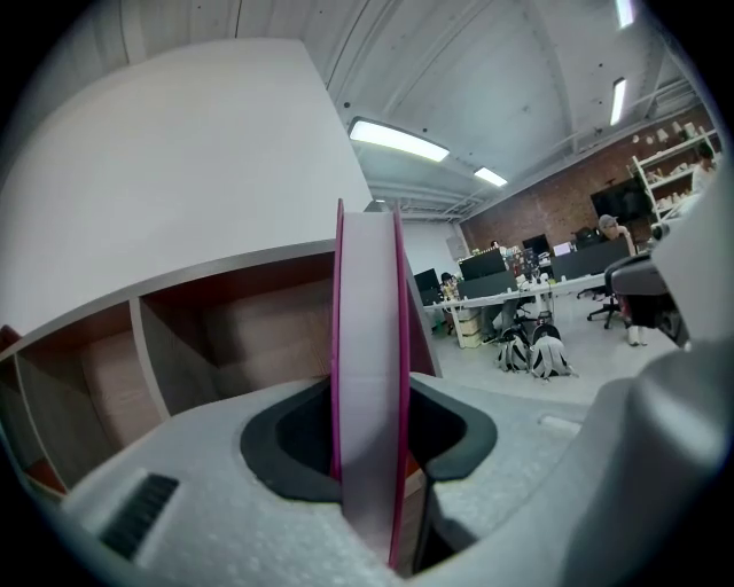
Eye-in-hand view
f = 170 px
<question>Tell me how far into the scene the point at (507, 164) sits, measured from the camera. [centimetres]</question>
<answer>Its depth is about 249 cm.</answer>
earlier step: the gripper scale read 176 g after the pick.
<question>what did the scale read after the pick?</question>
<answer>176 g</answer>
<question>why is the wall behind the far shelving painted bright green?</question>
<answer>it isn't green, it's a reddish-brown brick wall.</answer>
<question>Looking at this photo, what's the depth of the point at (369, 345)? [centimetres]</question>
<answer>The depth is 7 cm.</answer>
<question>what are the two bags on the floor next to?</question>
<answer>they're next to the white desks.</answer>
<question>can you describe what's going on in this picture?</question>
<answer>a gripper is holding a thin upright item with pinkish covers and pale pages, in front of some wooden cubbies. behind it is an open office with desks, monitors and a few people, plus long lights on the ceiling.</answer>
